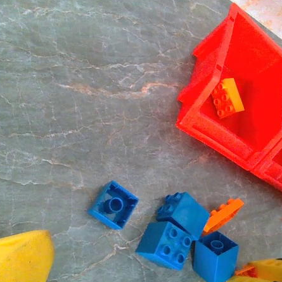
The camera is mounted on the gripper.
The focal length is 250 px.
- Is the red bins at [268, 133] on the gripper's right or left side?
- Right.
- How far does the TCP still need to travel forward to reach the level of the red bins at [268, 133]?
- 0.223 metres.
